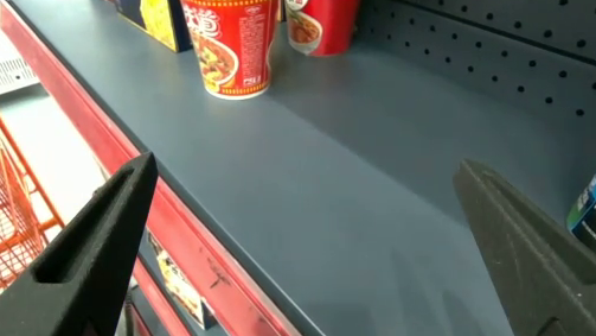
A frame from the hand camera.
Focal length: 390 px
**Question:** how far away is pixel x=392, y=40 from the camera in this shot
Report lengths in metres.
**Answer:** The z-distance from the camera to pixel x=392, y=40 is 0.400 m.

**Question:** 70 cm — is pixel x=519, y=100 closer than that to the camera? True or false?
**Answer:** true

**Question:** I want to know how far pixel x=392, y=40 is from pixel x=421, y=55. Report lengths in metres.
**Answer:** A straight line from pixel x=392, y=40 to pixel x=421, y=55 would be 0.035 m long.

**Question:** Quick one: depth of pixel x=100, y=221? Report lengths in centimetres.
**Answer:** The camera is separated from pixel x=100, y=221 by 9.1 cm.

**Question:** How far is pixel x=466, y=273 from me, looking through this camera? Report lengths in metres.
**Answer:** From the viewpoint of this photo, pixel x=466, y=273 is 0.223 m away.

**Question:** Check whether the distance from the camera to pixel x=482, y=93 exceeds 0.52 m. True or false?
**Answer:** false

